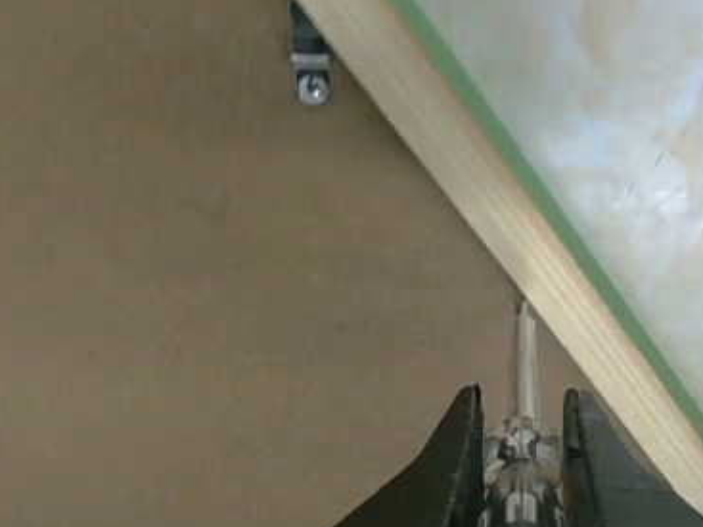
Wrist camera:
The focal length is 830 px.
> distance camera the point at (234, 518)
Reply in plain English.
It's roughly 25.7 centimeters from the lens.
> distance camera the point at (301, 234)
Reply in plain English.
It's roughly 20.5 centimeters from the lens.
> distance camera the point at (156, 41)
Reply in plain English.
It's roughly 18.7 centimeters from the lens.
